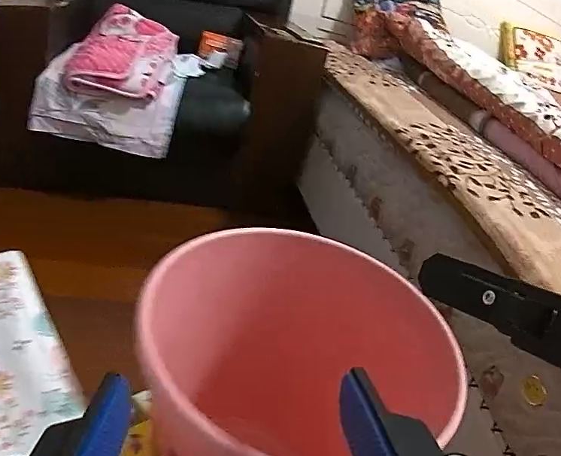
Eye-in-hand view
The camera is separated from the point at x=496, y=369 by 0.58 m.
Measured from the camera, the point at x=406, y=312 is 0.36 m away.
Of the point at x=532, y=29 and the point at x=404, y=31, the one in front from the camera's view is the point at x=404, y=31.
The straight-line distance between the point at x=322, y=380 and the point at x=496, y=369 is 0.31 m.
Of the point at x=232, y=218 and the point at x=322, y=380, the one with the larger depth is the point at x=232, y=218.
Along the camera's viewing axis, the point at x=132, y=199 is 1.32 m out.
